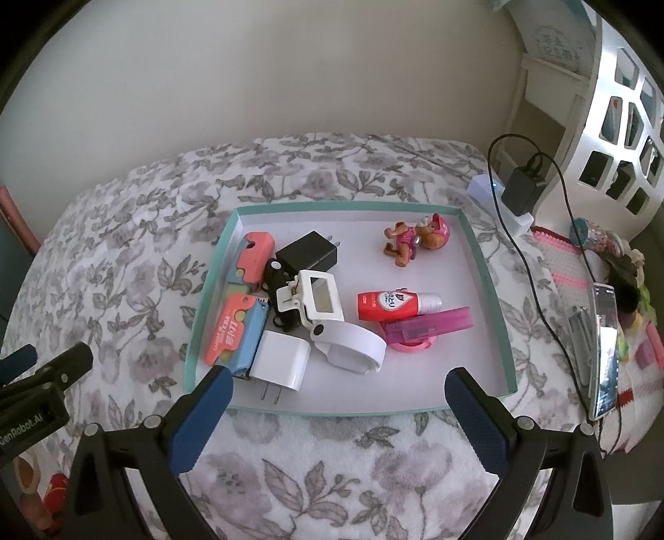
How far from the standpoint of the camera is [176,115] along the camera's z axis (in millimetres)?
420

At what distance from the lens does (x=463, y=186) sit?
364 millimetres

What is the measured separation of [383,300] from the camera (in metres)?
0.21

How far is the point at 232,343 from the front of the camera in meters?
0.20

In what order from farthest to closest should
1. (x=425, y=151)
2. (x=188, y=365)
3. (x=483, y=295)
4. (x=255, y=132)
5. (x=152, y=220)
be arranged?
(x=255, y=132) > (x=425, y=151) > (x=152, y=220) > (x=483, y=295) > (x=188, y=365)

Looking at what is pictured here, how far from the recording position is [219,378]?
90 millimetres

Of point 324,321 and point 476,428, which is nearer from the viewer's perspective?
point 476,428

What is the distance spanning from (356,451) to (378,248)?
0.21 meters

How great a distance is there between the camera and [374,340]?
190mm

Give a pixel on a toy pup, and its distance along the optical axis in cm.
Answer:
(415, 241), 25.8 cm

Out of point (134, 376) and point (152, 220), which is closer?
point (134, 376)

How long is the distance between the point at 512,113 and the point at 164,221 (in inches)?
30.13

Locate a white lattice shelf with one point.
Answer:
(623, 125)

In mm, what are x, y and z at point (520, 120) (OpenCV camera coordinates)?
(430, -402, 376)

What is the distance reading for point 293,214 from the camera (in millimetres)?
308

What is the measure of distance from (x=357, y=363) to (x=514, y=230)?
0.30m

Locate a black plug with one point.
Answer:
(307, 251)

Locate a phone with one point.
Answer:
[604,349]

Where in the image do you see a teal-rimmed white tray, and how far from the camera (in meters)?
(490, 292), 0.232 meters

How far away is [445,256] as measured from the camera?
0.28 m

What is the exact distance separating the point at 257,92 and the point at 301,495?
671mm

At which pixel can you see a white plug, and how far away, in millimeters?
(282, 359), 198 millimeters

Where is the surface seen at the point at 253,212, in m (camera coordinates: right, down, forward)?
(-0.105, -0.102, 0.301)
